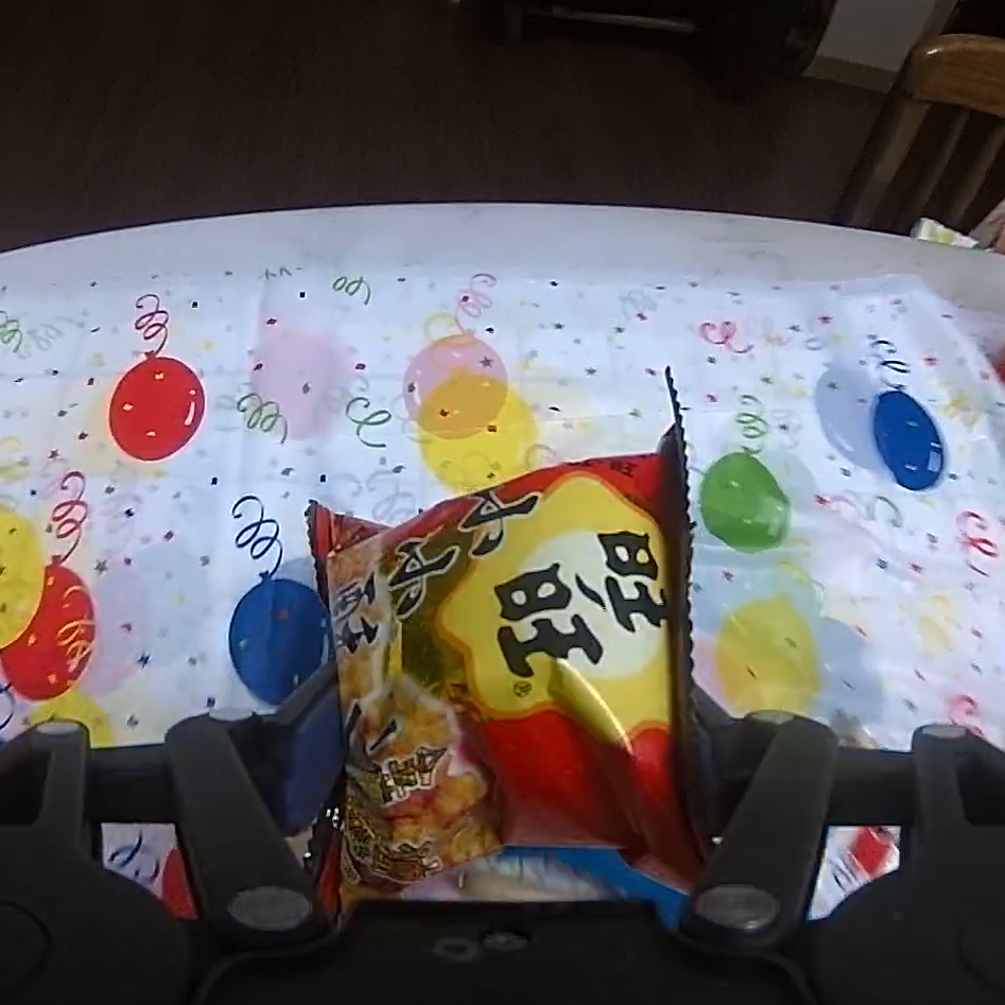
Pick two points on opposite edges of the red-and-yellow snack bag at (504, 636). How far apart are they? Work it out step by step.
True size ~ 6.5 cm
Edge pixels: (494, 487), (518, 843)
Apparent size = sqrt((518 - 494)**2 + (843 - 487)**2) = 357 px
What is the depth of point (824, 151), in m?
1.582
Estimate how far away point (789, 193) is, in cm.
148.9
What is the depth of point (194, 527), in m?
0.271
